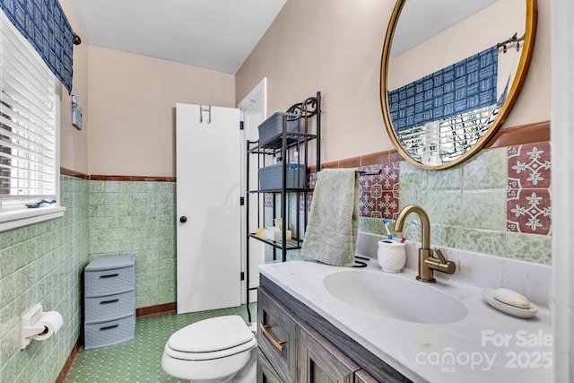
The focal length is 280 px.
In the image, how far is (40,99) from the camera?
141cm

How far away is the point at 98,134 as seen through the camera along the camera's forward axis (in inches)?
99.6

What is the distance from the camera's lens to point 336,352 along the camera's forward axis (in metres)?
0.66

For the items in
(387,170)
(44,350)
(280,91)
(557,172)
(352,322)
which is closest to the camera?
(557,172)

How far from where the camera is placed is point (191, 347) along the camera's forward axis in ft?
4.43

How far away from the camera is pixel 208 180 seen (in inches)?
108

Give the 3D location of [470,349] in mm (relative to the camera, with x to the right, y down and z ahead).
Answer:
(328, 283, 510)

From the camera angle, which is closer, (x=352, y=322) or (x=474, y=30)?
(x=352, y=322)

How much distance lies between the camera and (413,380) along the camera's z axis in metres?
0.47

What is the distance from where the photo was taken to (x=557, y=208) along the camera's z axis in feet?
0.80

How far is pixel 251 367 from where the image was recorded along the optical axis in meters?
1.47

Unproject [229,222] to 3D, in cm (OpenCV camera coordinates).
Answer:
(-57, 31, 281)

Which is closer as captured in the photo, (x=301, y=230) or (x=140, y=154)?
(x=301, y=230)

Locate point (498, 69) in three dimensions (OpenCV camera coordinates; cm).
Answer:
(58, -33, 78)

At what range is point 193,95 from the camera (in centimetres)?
290

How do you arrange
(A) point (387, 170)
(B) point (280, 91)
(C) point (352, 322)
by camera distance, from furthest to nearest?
(B) point (280, 91) → (A) point (387, 170) → (C) point (352, 322)

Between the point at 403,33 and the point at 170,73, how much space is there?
240cm

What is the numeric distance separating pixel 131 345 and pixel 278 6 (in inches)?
106

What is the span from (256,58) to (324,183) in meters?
1.74

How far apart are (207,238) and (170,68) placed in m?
1.70

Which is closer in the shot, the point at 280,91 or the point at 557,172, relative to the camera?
the point at 557,172

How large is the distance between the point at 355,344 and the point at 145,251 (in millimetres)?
2538

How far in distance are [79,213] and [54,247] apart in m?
0.65
